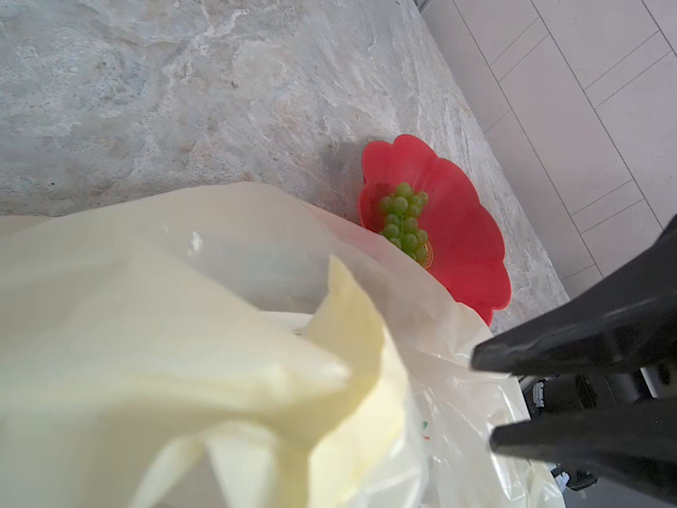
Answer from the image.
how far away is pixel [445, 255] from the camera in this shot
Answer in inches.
21.9 inches
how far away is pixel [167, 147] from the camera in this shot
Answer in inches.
15.5 inches
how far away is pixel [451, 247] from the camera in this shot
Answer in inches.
22.1 inches
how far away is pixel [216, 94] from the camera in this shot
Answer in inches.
17.7 inches
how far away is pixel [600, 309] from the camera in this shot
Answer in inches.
4.2 inches
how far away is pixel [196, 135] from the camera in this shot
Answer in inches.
16.3 inches
